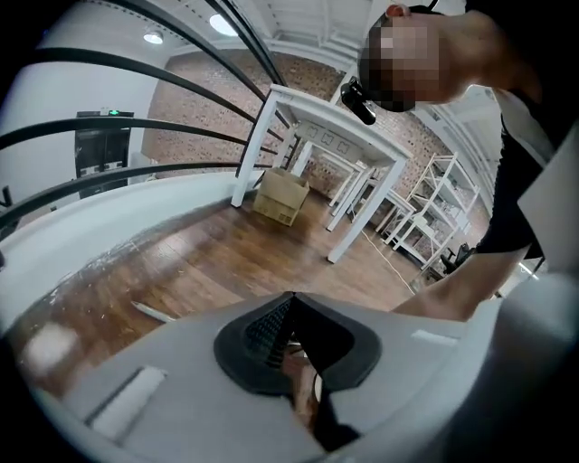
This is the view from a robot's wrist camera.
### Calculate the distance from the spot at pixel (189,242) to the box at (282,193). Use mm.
approx 564mm

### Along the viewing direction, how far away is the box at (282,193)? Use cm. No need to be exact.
Its depth is about 82cm.

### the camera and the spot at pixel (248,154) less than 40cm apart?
No

